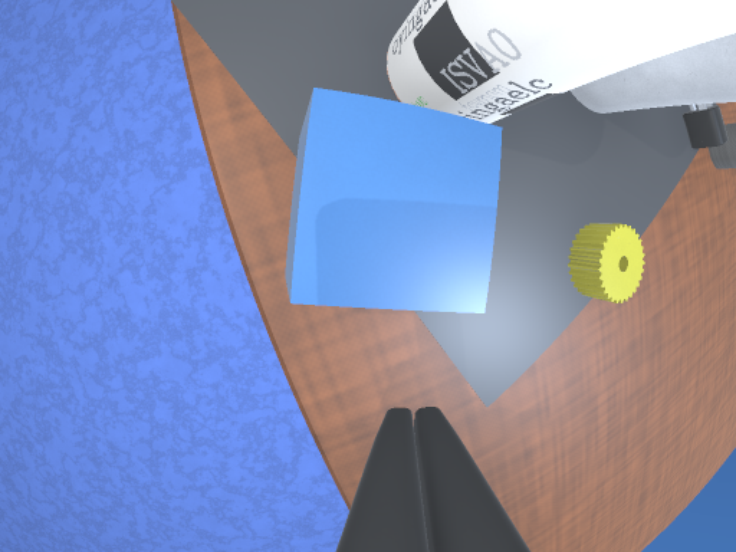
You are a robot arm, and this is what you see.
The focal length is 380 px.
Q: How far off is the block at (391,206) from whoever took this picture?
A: 3.5 inches
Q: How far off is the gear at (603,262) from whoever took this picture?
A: 5.8 inches
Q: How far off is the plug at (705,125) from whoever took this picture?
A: 6.5 inches
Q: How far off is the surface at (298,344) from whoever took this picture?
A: 5.5 inches
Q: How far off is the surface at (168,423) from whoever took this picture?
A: 37.4 inches
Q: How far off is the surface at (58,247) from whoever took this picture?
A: 32.1 inches
